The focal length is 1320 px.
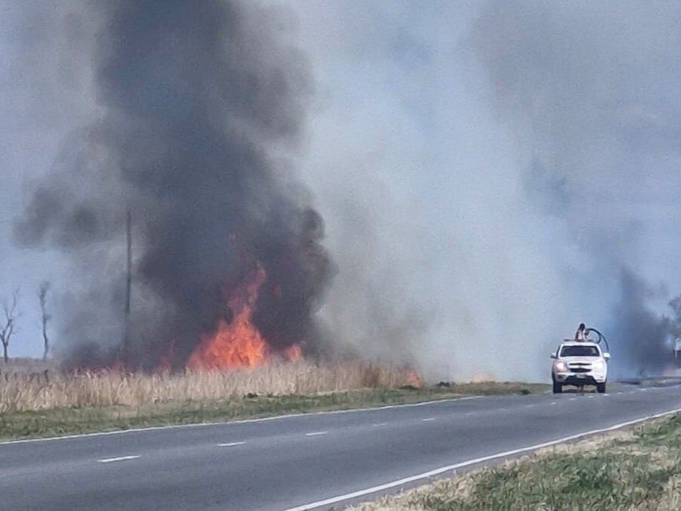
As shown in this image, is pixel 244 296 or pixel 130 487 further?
pixel 244 296

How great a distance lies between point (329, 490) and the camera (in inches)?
551

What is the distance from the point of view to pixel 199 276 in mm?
49748

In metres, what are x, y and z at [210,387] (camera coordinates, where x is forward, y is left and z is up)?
(34.16, 3.35, -3.42)

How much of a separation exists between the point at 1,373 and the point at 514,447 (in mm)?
13466

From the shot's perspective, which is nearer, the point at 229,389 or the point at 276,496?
the point at 276,496

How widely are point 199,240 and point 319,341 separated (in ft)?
27.8

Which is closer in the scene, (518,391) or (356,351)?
(518,391)

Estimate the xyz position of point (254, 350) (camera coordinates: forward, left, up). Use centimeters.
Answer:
(4807, 313, -347)

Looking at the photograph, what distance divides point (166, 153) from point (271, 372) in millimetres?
13617

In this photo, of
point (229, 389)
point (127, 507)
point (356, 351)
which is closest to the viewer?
point (127, 507)

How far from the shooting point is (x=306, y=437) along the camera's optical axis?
842 inches

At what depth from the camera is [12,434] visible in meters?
21.8

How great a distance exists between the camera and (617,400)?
118 ft

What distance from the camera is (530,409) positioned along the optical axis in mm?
31019

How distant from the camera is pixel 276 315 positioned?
50424mm

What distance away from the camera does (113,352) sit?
49046 millimetres

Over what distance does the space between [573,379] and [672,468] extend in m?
28.0

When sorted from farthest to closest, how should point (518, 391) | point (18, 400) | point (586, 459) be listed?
point (518, 391)
point (18, 400)
point (586, 459)

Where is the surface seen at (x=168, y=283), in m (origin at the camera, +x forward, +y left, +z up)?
(50.25, 6.54, -1.06)

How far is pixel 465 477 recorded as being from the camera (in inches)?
566

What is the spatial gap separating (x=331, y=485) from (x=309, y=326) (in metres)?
39.2

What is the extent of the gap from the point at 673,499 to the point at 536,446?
8119mm
